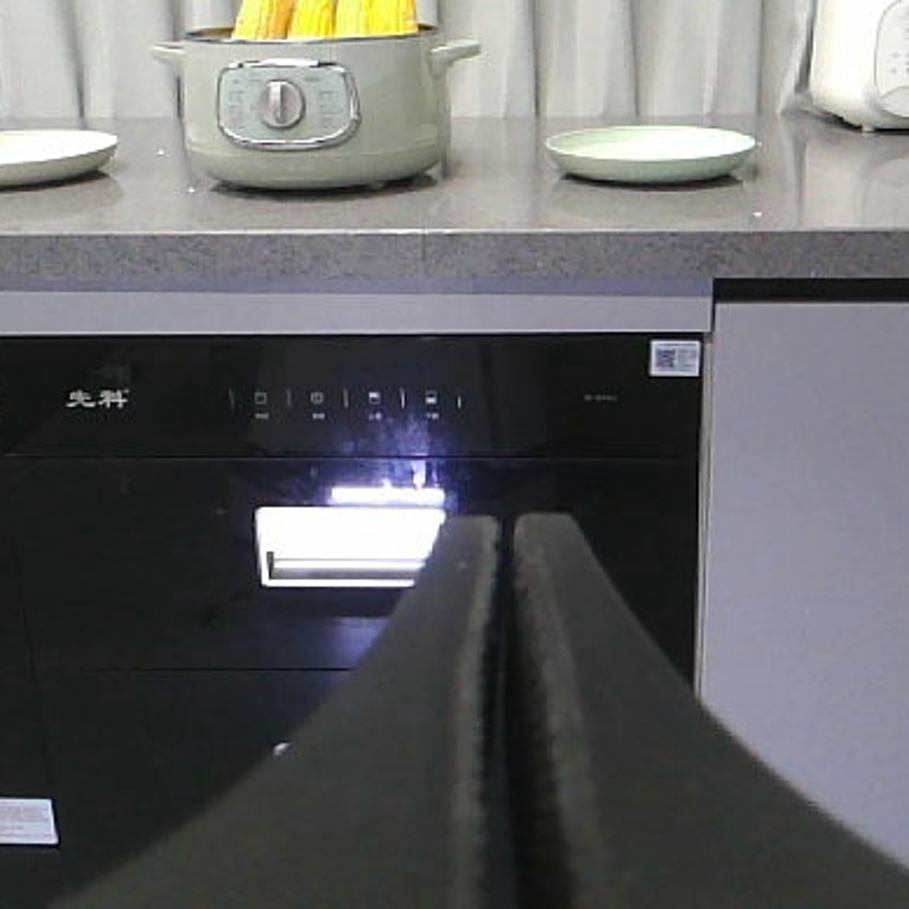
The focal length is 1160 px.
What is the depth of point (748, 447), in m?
0.950
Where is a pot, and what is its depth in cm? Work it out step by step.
Pixel: (330, 113)
Endpoints: (184, 109), (448, 106)
Size in pixels = sqrt((448 - 184)**2 + (109 - 106)**2) = 264 px
Actual size ~ 23.4 cm
Depth = focal length * actual size / size in pixels = 1160 * 23.4 / 264 = 102.8 cm
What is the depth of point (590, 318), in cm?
92.6
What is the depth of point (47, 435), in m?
0.981
